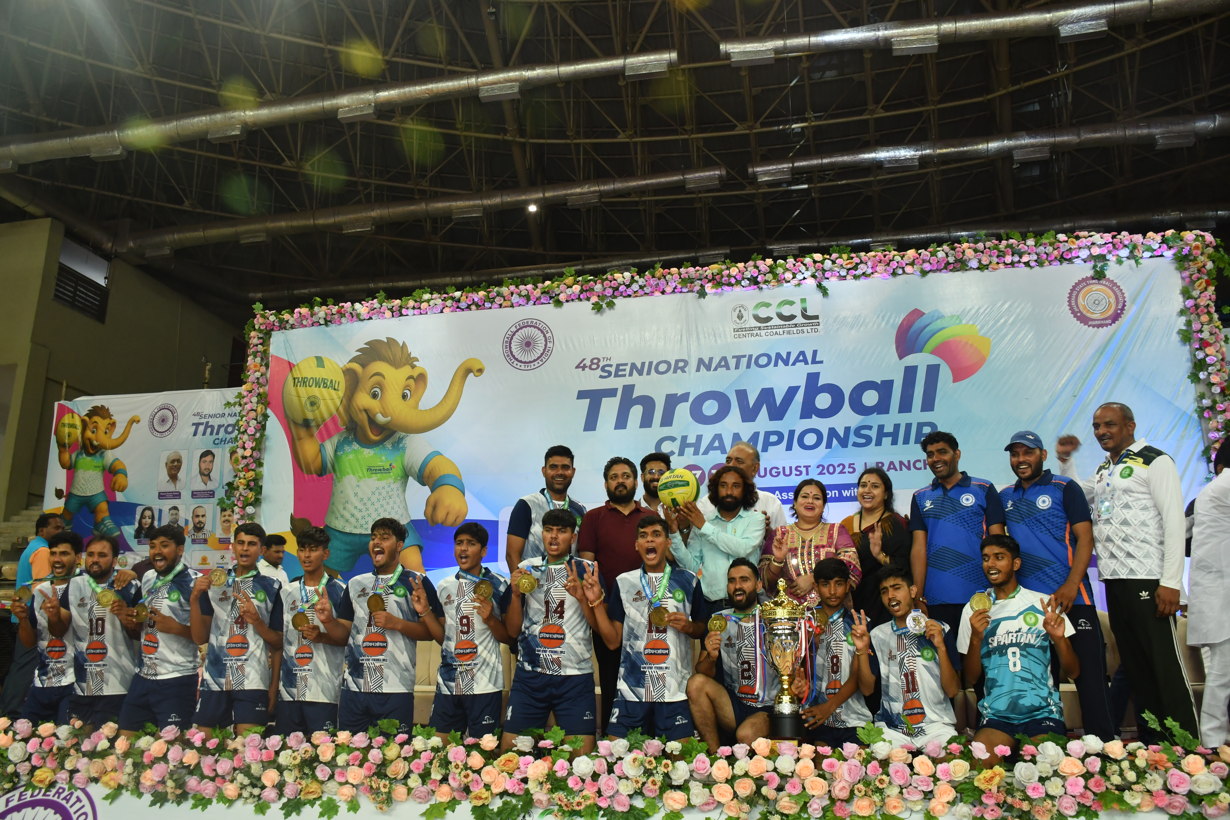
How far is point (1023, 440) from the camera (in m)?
4.790
